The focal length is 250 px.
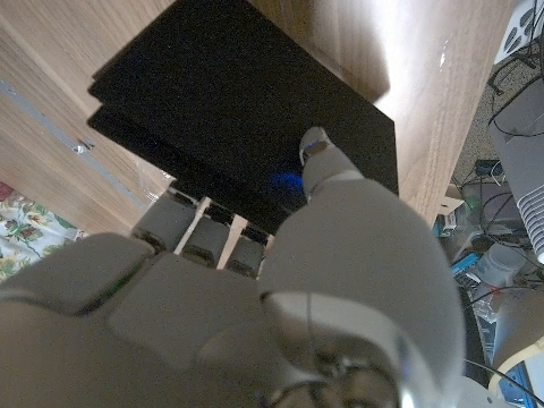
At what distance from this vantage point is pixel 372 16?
0.175 meters

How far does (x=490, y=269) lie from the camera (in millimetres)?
1308

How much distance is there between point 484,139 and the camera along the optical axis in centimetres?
119.5

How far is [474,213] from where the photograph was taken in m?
1.304

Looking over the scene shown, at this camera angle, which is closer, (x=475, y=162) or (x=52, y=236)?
(x=52, y=236)

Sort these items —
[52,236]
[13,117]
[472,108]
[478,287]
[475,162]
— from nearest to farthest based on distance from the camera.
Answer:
1. [472,108]
2. [13,117]
3. [52,236]
4. [475,162]
5. [478,287]

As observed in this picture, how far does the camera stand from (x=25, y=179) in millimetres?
467

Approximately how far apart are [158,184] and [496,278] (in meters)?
1.702

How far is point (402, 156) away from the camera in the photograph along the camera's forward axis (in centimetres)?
26.2

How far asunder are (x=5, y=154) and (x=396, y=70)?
22.07 inches

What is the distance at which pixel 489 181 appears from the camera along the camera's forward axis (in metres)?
1.252

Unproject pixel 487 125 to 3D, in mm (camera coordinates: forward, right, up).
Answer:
(1146, 992, 332)

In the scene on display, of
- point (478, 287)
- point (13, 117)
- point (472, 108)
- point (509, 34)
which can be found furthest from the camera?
point (478, 287)

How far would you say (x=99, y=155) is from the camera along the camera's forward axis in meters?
0.365

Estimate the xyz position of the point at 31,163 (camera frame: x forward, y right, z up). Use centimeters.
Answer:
(41.8, -38.8, 5.9)

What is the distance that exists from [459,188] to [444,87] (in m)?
1.528

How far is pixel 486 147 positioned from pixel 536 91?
31.3 cm

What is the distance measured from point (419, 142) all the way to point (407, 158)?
0.84 inches

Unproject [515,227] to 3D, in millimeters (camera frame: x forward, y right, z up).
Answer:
(1135, 1122, -100)

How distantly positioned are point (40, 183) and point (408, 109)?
594 millimetres

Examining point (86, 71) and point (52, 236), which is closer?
point (86, 71)

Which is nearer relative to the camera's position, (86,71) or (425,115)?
(425,115)

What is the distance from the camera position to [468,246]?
1374 mm
